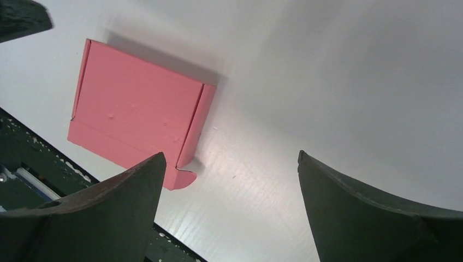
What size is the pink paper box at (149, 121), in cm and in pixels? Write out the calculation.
True span: about 12.9 cm
Endpoints: (76, 93), (197, 140)
Apparent span = sqrt((197 - 76)^2 + (140 - 93)^2) = 130 px
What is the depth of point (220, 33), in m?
0.211
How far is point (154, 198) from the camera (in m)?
0.127
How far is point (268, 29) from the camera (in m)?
0.201
